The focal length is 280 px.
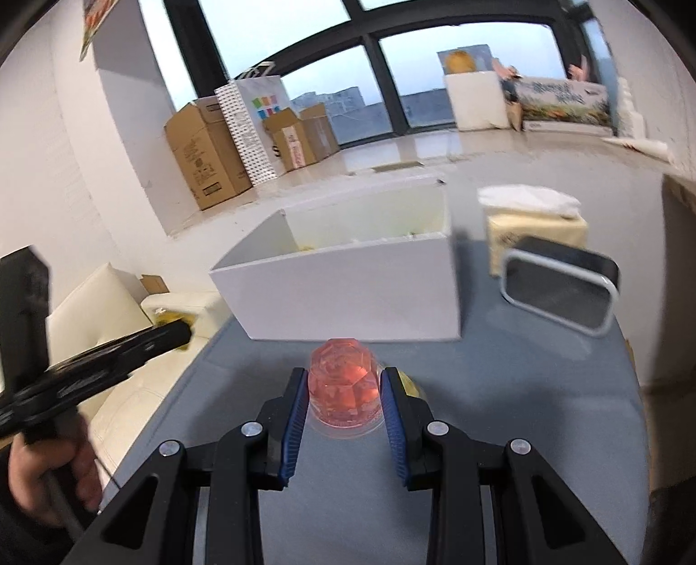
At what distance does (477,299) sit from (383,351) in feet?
0.43

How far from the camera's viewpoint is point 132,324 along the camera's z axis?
99.6 centimetres

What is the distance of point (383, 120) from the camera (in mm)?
913

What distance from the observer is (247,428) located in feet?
0.23

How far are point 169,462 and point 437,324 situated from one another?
0.25m

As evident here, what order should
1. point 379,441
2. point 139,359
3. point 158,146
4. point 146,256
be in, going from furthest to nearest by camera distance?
1. point 146,256
2. point 158,146
3. point 379,441
4. point 139,359

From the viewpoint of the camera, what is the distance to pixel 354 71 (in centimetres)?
82.0

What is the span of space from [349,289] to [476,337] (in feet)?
0.46

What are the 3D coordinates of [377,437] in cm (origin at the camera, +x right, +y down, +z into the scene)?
(2.5, 12.8, 20.5)

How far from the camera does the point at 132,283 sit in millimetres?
1116

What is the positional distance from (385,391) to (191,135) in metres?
1.00

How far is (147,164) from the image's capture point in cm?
72.4

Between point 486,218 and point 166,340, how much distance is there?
34.7cm

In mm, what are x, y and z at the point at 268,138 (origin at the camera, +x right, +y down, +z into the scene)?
(-258, -485, 814)

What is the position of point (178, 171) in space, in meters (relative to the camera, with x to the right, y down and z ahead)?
(-0.625, -0.430, 0.846)

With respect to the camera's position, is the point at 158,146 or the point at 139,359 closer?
the point at 139,359

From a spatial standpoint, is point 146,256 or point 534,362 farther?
point 146,256

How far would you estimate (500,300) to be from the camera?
0.29 m

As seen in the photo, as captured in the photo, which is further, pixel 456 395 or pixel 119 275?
pixel 119 275

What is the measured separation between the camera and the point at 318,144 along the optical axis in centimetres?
84.4

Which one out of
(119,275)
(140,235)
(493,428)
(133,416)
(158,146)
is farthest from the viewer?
(119,275)

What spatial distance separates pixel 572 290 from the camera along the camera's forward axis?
0.20 meters

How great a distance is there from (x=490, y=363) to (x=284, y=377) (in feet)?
0.72
